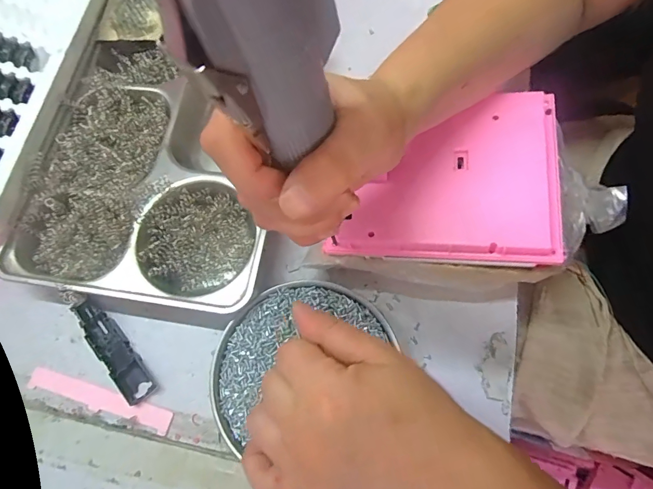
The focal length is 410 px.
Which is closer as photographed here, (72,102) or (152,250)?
(152,250)

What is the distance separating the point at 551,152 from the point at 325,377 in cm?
22.7

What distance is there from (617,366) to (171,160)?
41.7cm

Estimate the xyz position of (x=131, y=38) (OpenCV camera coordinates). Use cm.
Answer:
(-18.9, -20.1, 40.3)

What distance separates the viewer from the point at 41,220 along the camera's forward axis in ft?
1.145

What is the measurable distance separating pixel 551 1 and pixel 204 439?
1.250 feet

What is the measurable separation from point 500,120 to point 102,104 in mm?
343

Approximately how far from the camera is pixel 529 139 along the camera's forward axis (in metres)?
0.297

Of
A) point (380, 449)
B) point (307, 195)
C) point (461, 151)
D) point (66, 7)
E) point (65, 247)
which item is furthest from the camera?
point (66, 7)

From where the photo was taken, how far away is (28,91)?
35.7 cm

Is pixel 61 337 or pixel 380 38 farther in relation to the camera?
pixel 380 38

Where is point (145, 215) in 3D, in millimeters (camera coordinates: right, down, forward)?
(-148, -24, 339)

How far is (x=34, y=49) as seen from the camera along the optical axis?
14.48 inches

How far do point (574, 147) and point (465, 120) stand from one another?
0.670ft

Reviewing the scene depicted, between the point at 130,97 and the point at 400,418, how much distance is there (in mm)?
364

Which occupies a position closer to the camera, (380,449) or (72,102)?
(380,449)

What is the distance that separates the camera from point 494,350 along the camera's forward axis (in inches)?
12.14

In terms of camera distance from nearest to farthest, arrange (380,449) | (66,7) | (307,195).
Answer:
(307,195)
(380,449)
(66,7)

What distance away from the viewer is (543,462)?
73.2 centimetres

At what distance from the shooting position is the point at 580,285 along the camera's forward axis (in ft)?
1.195

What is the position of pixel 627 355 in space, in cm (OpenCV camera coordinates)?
(25.4, 9.4, 34.8)

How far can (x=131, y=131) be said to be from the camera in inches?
14.76

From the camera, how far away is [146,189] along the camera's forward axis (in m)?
0.343
